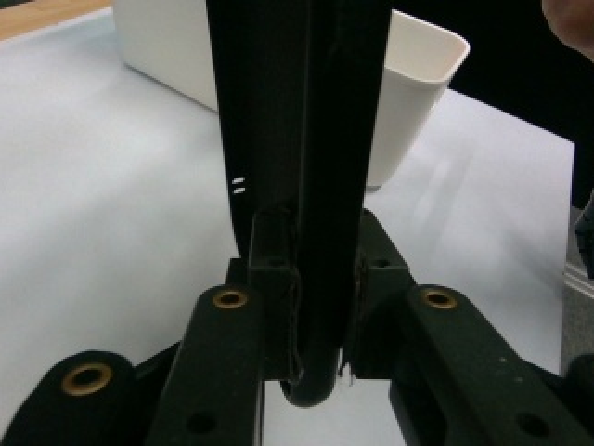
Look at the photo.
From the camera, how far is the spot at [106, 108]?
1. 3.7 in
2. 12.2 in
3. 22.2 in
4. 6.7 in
2. 12.2 in

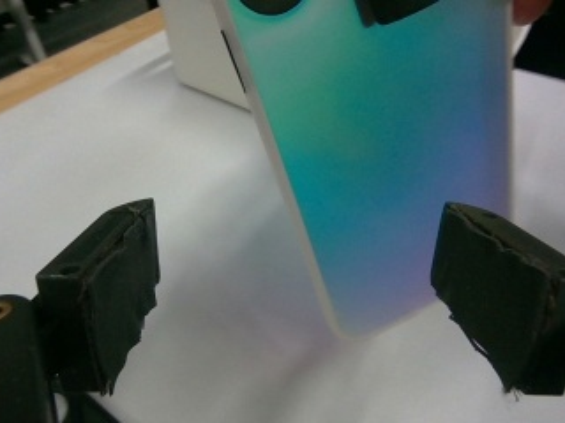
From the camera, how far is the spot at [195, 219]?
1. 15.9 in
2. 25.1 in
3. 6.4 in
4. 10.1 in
4. 10.1 in

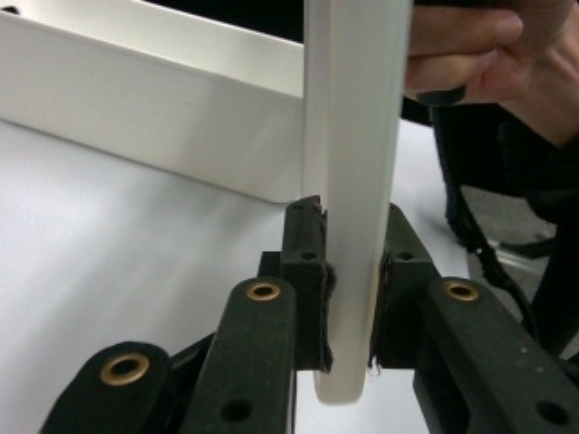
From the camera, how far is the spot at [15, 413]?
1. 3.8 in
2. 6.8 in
2. 6.8 in

